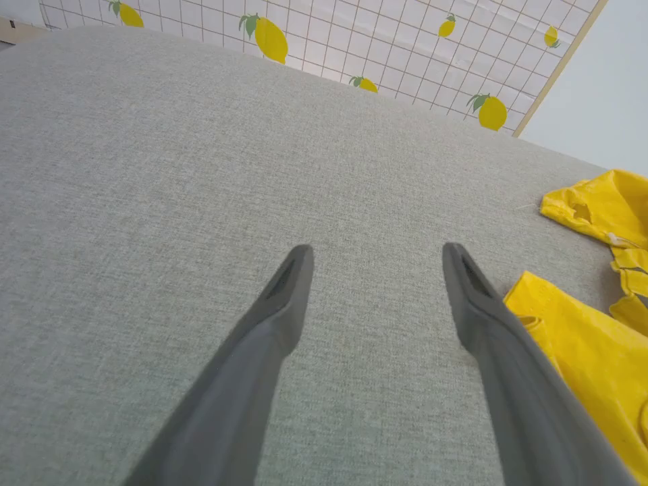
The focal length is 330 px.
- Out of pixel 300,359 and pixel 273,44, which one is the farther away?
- The farther one is pixel 273,44.
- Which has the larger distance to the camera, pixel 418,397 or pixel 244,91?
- Pixel 244,91 lies farther out.
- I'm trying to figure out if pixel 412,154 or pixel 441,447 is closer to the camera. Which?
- It looks like pixel 441,447 is nearer.
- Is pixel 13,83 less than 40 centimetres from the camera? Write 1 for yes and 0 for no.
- 1
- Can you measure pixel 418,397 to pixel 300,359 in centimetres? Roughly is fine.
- About 5 centimetres, straight-line.
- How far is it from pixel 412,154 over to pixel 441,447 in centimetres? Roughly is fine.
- Around 21 centimetres.
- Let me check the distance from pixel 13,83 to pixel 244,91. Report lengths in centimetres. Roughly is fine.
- I'd say 16 centimetres.
